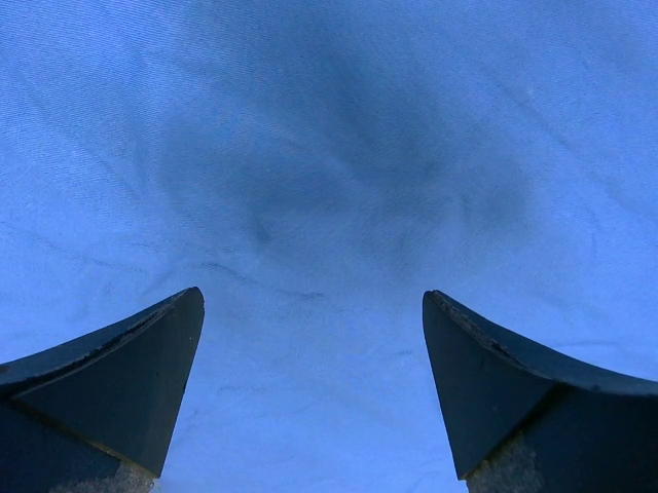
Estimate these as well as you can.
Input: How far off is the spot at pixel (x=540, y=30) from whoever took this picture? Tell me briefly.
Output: Maybe 13.8 centimeters.
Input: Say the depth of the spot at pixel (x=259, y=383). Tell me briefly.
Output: Estimated at 24.0 centimeters.
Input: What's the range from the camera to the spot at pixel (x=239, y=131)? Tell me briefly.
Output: The depth is 16.0 centimeters.
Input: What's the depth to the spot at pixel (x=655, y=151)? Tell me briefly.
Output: That's 15.9 centimeters.
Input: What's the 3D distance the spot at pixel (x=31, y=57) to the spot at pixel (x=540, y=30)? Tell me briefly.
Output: Looks like 18.2 centimeters.
